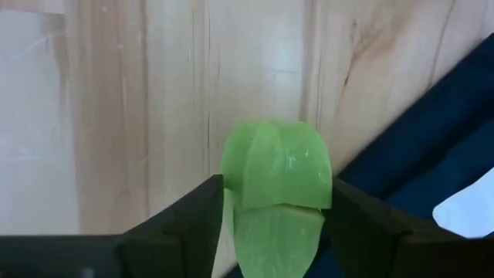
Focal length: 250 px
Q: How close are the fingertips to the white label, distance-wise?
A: Roughly 12.2 cm
